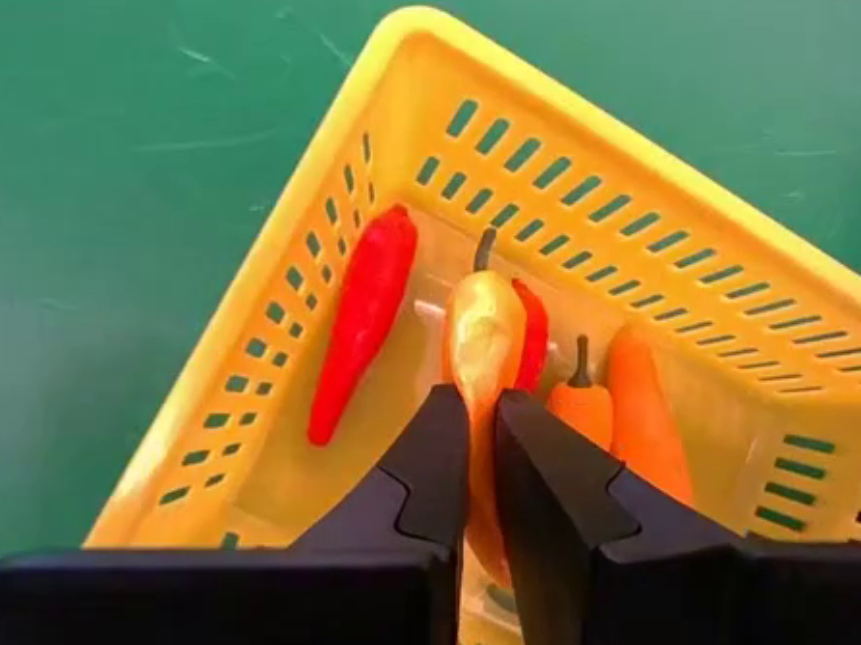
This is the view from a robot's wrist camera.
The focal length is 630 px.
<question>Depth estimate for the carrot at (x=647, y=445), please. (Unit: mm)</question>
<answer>about 144mm</answer>
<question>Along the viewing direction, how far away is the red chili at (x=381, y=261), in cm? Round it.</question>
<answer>about 14cm</answer>
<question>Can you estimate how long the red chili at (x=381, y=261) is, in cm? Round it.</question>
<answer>about 6cm</answer>
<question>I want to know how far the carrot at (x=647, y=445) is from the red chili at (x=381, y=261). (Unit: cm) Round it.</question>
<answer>about 7cm</answer>
